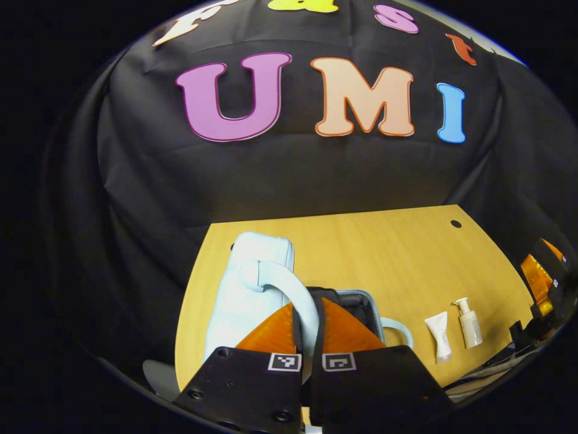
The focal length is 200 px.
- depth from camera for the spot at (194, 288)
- 477 mm
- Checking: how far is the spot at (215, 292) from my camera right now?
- 468 mm
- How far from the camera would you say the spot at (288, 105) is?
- 445 mm
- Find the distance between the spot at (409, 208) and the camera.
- 689 mm
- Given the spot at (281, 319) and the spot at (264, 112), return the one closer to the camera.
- The spot at (281, 319)
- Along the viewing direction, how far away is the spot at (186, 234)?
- 747 mm
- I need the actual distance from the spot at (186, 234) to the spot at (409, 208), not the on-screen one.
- 954 mm
